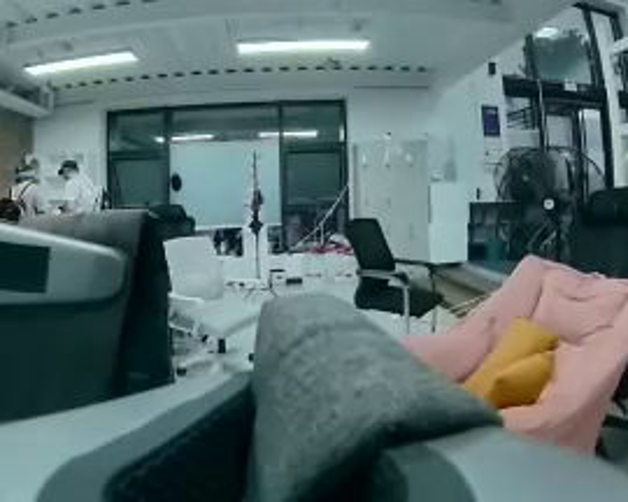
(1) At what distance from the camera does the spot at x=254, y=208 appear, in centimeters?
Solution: Approximately 401.6 centimeters.
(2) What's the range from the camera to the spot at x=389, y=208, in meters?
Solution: The camera is 4.438 meters from the spot at x=389, y=208.
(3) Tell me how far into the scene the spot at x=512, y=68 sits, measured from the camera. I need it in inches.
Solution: Maybe 202.1 inches.
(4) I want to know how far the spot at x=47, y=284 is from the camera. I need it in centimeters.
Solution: Close to 12.1 centimeters.
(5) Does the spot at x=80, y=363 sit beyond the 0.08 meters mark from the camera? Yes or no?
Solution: yes
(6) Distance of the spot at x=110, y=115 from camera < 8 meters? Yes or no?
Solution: yes
